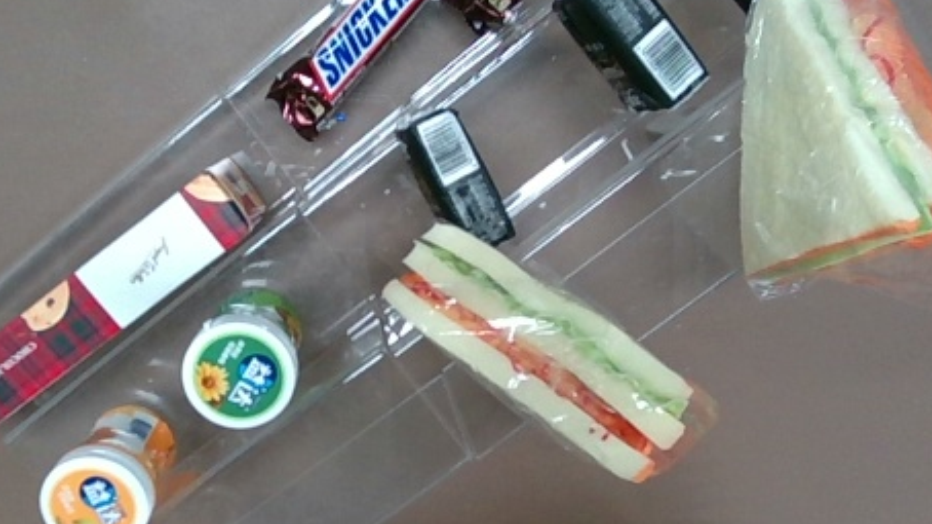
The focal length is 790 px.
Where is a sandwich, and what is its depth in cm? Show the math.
Position in the image: (567, 364)
Edge pixels: (406, 255), (677, 442)
Apparent size = √((677 - 406)² + (442 - 255)²) = 329 px
True size ≈ 15.0 cm
Distance = focal length × true size / apparent size = 790 × 15.0 / 329 = 36.0 cm
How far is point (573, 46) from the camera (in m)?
0.499
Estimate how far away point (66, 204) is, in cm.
52.4
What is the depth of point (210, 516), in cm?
58.3
